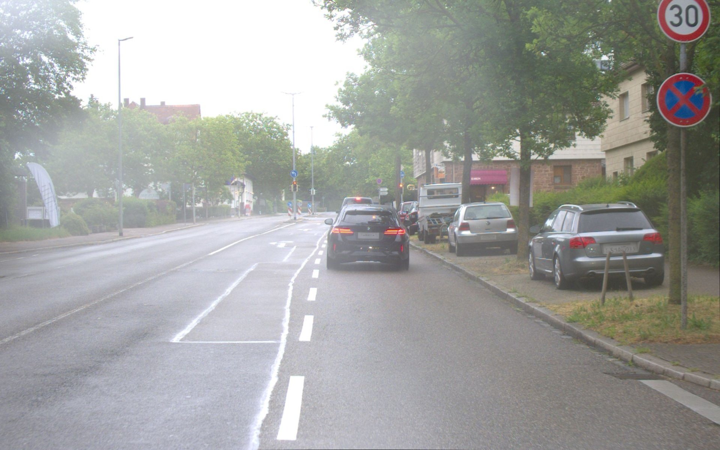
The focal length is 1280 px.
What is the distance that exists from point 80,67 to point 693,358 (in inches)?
1791

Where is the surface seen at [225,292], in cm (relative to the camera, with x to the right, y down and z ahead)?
(-222, 119, 2149)

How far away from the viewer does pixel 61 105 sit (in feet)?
182

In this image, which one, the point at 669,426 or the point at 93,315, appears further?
the point at 93,315

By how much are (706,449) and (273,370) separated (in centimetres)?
449

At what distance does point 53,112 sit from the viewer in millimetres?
53709

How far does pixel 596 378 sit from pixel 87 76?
47.5m

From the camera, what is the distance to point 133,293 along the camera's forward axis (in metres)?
21.2

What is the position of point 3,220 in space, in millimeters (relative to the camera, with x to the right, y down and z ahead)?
(-17405, 11, 63227)

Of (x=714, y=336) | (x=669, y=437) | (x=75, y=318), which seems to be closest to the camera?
(x=669, y=437)

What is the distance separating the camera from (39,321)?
16496 mm

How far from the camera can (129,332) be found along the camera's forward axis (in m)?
15.0

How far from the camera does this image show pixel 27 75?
176ft

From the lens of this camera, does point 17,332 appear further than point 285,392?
Yes

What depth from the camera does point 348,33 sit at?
94.1 feet

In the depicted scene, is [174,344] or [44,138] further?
[44,138]

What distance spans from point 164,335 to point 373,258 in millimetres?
14160

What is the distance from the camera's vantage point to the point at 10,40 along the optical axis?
2144 inches

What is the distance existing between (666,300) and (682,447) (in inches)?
371

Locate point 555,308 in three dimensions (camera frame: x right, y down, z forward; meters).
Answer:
(2.79, 1.24, 18.12)

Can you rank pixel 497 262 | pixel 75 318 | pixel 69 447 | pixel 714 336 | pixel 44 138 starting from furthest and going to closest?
pixel 44 138 > pixel 497 262 > pixel 75 318 > pixel 714 336 > pixel 69 447

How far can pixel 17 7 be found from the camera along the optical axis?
53.4 m

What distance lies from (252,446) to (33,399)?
257 centimetres
